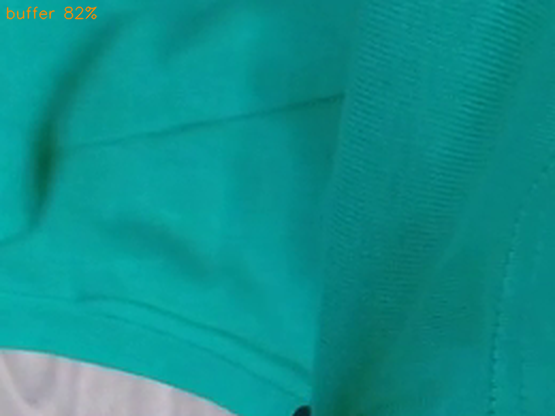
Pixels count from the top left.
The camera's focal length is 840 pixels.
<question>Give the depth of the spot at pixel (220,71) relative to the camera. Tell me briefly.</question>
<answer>The camera is 0.196m from the spot at pixel (220,71).</answer>
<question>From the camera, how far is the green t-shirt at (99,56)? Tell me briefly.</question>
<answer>Looks like 0.200m.</answer>
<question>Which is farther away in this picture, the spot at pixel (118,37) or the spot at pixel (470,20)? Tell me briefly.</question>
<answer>The spot at pixel (118,37) is the farther one.</answer>
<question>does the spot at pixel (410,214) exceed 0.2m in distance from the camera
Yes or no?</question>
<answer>No</answer>
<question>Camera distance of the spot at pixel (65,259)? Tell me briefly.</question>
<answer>0.222m from the camera.</answer>
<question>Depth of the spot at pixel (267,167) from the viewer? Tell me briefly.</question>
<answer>Roughly 0.204m.</answer>
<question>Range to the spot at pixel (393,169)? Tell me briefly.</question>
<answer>0.143m or so.</answer>
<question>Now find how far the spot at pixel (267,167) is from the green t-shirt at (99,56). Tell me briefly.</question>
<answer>About 0.045m, straight-line.</answer>
